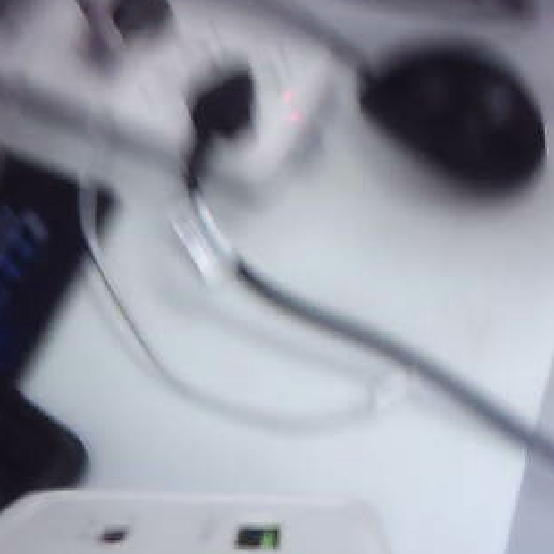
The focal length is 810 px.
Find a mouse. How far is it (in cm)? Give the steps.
Location: (453, 102)
Opposite edges: (387, 59), (542, 162)
Apparent size = √((542 - 387)² + (162 - 59)²) = 186 px
True size ≈ 9.9 cm
Distance from the camera = focal length · true size / apparent size = 810 · 9.9 / 186 = 43.1 cm
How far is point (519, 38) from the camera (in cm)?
47.5
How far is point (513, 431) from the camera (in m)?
0.365
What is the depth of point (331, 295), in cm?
40.4
